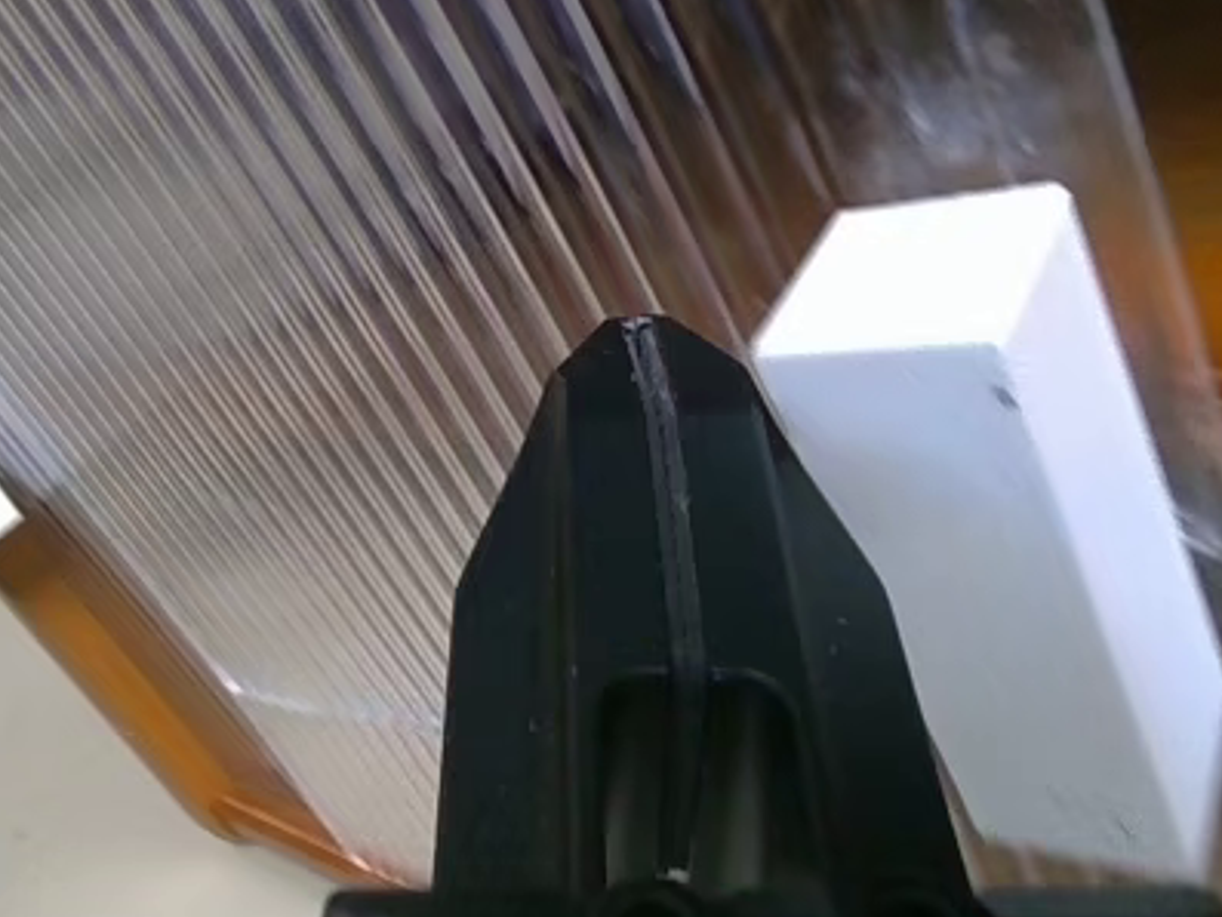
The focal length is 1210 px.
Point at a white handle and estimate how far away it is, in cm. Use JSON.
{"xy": [1004, 478], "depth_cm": 8.8}
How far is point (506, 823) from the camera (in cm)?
6.6
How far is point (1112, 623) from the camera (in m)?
0.090
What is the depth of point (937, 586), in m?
0.097
